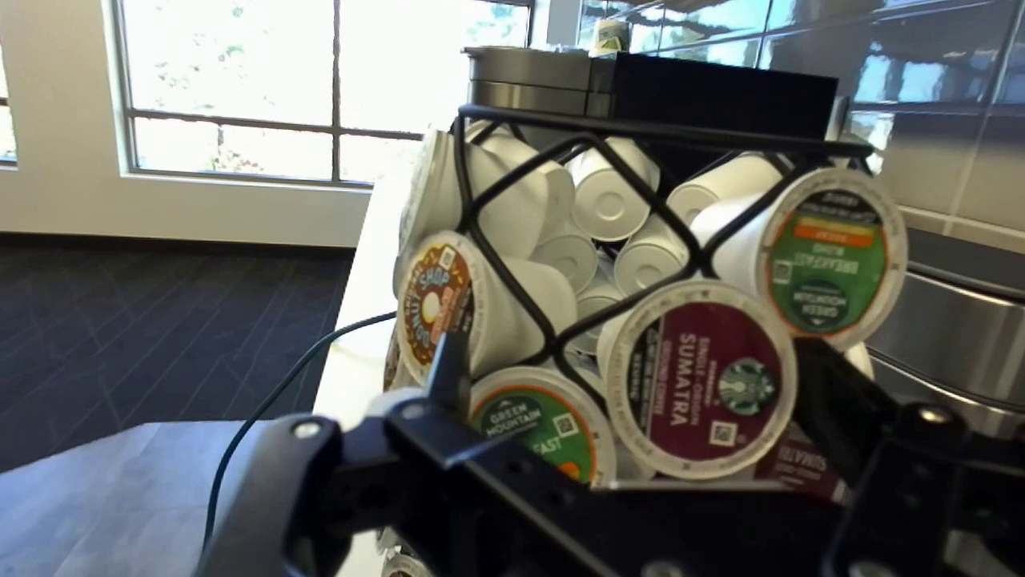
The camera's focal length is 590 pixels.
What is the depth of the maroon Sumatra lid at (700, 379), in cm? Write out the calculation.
Physical size ≈ 4.7 cm
Edge pixels: (607, 404), (795, 355)
Size in the image = √((795 − 607)² + (404 − 355)²) = 194 px
Depth = focal length × physical size ÷ size in the image = 590 × 4.7 ÷ 194 = 14.3 cm
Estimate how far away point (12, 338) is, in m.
2.501
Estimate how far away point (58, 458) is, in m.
1.780
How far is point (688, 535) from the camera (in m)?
0.084
